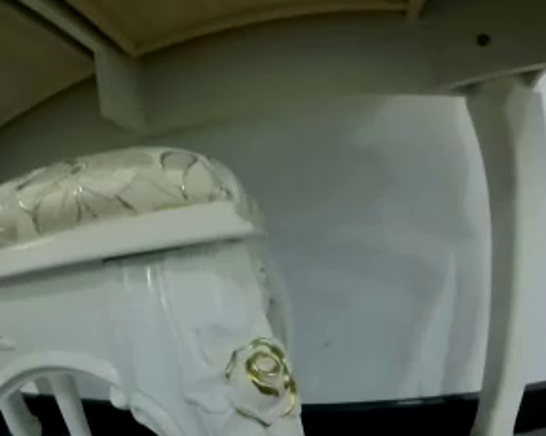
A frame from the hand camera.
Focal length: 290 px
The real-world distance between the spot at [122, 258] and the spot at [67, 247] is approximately 2.1 centimetres.
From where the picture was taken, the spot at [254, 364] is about 7.9 centimetres away.
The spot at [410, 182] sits 39.7 centimetres from the camera.
